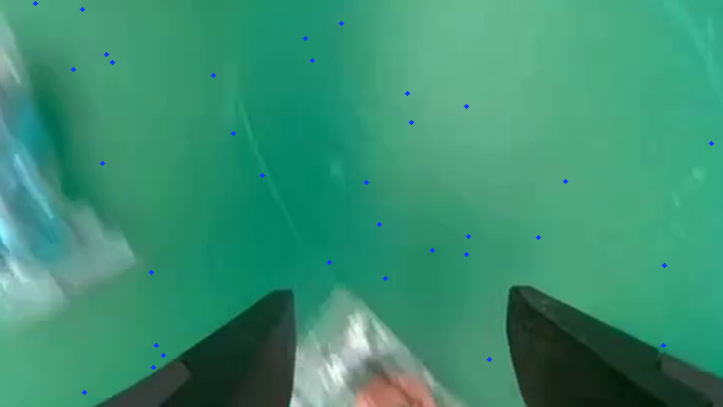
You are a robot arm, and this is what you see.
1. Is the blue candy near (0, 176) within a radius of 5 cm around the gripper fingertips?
No.
